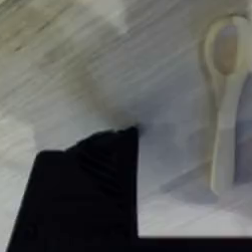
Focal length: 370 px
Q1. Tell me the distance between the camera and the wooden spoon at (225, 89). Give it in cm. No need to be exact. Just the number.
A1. 19

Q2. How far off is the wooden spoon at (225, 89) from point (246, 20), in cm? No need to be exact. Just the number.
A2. 4

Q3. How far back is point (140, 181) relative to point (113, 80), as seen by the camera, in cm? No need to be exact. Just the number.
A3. 4

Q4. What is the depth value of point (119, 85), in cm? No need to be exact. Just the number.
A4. 19

